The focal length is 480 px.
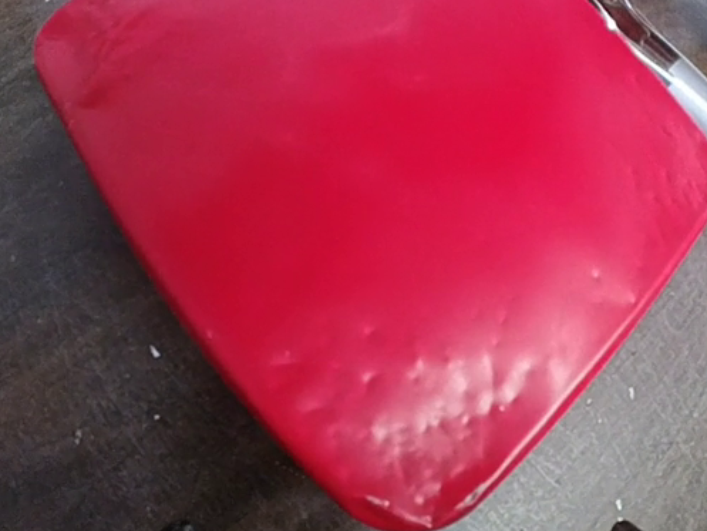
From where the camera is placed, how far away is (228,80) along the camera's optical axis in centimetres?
11.2

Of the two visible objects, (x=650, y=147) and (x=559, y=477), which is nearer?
(x=650, y=147)

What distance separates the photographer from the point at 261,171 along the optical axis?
0.106m

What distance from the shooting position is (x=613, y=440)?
172mm

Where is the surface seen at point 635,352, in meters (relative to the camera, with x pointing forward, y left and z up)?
(0.190, -0.129, -0.038)

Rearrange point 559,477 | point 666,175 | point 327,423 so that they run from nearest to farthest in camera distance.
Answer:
point 327,423
point 666,175
point 559,477

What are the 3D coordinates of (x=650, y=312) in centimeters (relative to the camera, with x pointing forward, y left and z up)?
(20.1, -14.4, -2.1)

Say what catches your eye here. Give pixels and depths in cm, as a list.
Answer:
- table (43, 422): 13.2 cm
- shut red box (384, 208): 10.8 cm

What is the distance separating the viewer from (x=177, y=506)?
5.22 inches

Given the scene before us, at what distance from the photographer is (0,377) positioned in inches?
5.23

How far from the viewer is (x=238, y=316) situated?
9.7 centimetres

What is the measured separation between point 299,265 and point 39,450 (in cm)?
11.4

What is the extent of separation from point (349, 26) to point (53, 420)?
152 mm

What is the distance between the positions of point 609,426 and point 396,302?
136mm

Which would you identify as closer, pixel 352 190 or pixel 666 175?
pixel 352 190

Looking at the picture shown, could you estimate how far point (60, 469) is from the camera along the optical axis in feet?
0.418

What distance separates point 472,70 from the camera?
12.6cm
